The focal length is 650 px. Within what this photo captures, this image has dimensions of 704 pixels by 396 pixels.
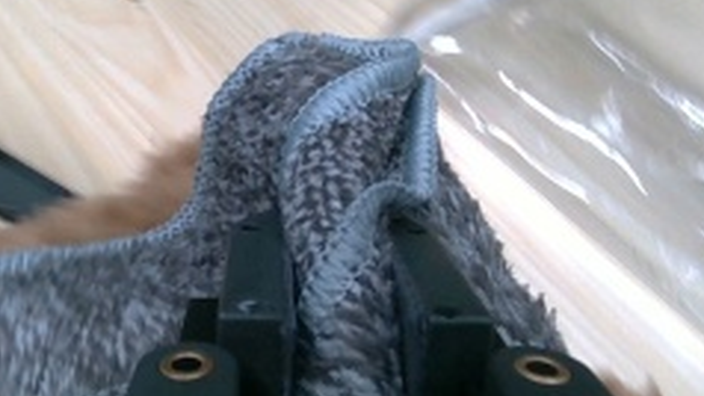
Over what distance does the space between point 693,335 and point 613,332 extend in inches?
1.16

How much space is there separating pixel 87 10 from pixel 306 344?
1.002ft

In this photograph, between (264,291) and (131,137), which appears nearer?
(264,291)

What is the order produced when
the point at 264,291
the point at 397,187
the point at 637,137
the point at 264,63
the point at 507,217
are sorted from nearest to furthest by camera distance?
1. the point at 264,291
2. the point at 397,187
3. the point at 264,63
4. the point at 507,217
5. the point at 637,137

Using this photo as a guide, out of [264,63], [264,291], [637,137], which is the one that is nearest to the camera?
[264,291]

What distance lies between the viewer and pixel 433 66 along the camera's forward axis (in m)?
0.327

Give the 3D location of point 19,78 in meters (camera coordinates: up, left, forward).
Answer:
(0.059, 0.164, 0.298)

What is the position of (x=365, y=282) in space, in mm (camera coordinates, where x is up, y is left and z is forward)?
(-12, -2, 91)

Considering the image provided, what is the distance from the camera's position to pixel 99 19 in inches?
12.88

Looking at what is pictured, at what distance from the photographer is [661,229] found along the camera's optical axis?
0.925 feet

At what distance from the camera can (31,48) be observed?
31.0 centimetres

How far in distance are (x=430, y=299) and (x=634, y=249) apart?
0.726ft

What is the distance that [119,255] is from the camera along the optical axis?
0.130m

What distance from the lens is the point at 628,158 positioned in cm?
30.3

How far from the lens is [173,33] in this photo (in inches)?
12.80

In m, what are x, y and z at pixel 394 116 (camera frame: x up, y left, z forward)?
(0.015, -0.008, 0.125)

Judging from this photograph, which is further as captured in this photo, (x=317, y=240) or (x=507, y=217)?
(x=507, y=217)

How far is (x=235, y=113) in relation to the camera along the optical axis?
0.137m

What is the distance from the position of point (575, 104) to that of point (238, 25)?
0.559 ft

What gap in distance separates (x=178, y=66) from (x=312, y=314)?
0.253 metres

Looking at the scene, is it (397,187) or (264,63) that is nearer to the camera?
(397,187)

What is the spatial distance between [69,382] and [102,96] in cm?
21.4

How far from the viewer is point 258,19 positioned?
33.8 centimetres
